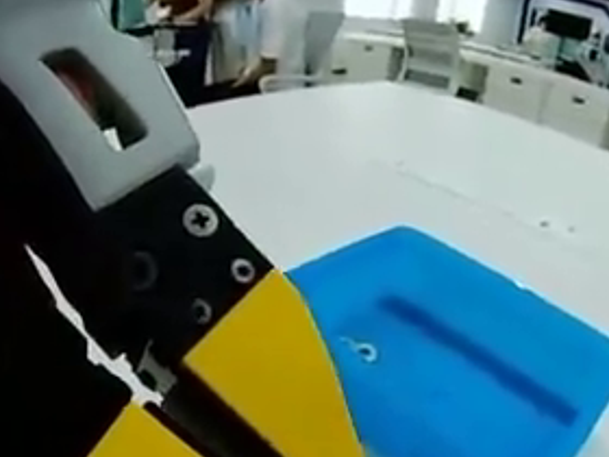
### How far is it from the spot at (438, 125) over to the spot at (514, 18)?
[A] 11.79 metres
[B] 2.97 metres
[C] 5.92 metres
[C]

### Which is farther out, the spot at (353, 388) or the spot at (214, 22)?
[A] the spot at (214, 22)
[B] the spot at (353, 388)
[A]

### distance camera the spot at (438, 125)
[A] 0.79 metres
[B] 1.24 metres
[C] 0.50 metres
[A]

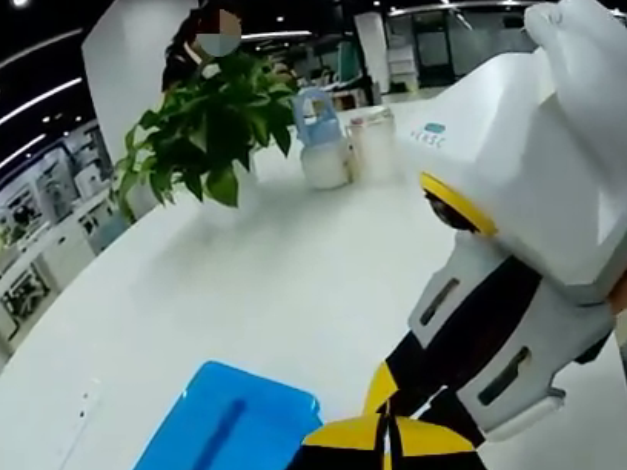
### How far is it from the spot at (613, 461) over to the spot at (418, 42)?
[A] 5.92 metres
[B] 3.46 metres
[A]

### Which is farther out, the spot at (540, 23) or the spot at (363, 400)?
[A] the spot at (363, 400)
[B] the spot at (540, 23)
[A]

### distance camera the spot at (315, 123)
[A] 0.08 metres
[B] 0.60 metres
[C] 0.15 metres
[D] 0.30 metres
[B]

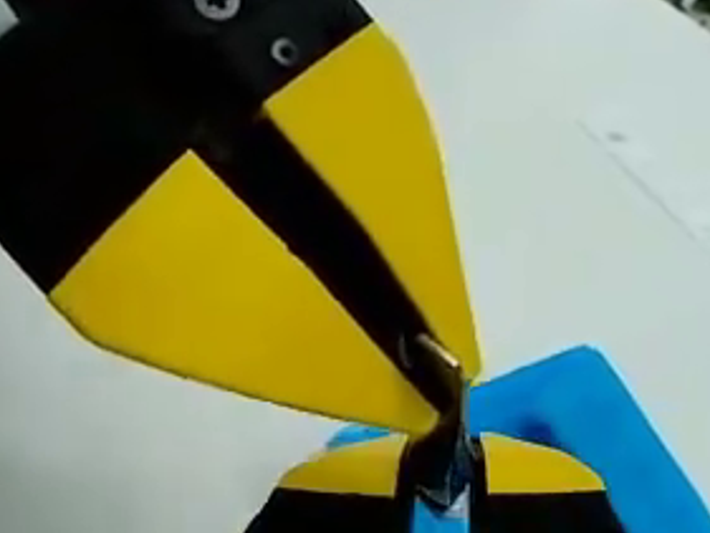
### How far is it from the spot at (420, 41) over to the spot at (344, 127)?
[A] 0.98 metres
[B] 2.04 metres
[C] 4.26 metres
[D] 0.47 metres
[D]

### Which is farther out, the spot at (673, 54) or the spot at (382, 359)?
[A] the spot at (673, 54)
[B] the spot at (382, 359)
[A]

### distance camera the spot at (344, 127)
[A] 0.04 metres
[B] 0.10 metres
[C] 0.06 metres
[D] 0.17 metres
[C]

